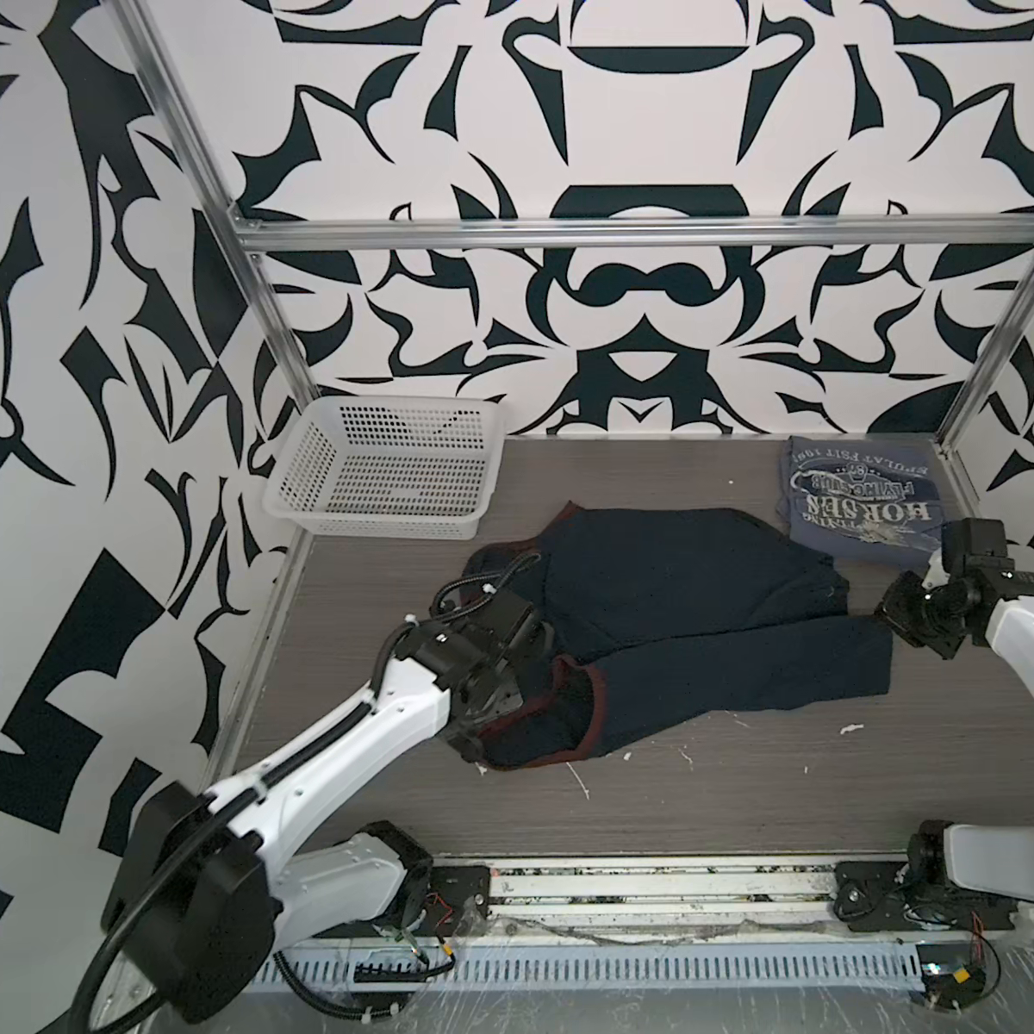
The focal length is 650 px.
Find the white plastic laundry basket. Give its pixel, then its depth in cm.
(368, 464), 118.8 cm
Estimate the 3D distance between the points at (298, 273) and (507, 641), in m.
0.724
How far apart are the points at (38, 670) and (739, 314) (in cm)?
101.6
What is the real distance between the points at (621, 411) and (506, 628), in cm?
66.7
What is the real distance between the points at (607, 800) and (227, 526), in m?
0.673
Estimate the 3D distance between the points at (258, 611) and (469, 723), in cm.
52.1
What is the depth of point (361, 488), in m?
1.148
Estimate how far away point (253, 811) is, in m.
0.430
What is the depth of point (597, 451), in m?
1.264
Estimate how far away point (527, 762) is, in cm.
84.8
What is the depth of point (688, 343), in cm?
113.3
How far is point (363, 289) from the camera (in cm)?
103.8
